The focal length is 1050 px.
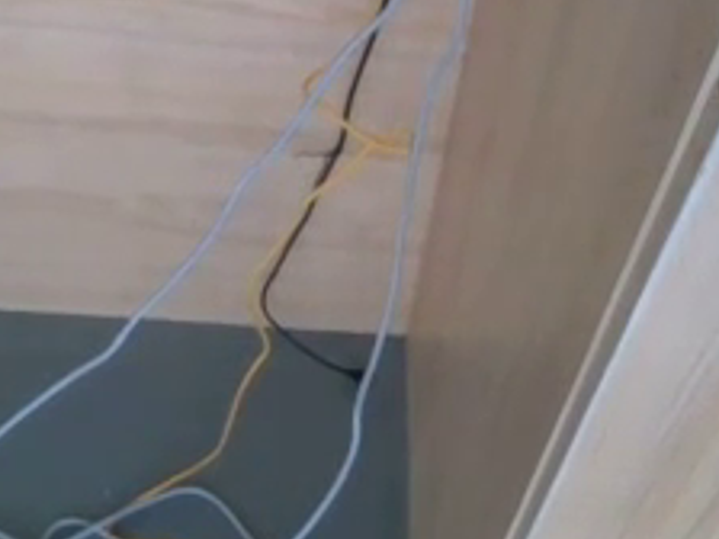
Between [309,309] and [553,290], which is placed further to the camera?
[309,309]

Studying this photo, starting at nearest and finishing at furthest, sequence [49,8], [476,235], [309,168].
1. [476,235]
2. [49,8]
3. [309,168]

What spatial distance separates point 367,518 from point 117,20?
562 mm

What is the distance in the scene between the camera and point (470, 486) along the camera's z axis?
2.642 ft

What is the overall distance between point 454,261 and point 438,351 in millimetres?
115

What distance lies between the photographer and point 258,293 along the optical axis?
122.5cm

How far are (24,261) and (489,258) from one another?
2.048 ft

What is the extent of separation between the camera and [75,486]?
1143 millimetres

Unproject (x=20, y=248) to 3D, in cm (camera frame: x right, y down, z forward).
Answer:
(-37.1, -2.2, 118.6)

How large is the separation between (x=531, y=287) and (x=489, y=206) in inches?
6.30

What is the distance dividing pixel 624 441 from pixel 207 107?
609 mm

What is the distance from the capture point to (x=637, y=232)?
462 millimetres

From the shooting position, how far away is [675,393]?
50.5cm

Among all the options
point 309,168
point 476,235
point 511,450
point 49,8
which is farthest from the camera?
point 309,168

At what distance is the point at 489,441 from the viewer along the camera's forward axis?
747 mm

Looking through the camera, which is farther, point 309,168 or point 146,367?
point 146,367

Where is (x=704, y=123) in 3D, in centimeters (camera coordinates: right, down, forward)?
(12.5, -5.3, 39.6)

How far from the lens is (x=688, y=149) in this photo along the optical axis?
0.410 meters

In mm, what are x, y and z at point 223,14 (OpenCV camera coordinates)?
(-120, -224, 945)

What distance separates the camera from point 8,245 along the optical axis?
118.8 cm

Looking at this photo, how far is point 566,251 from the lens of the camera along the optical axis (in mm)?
577

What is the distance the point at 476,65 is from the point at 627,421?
43.4 centimetres

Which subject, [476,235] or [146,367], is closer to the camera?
[476,235]
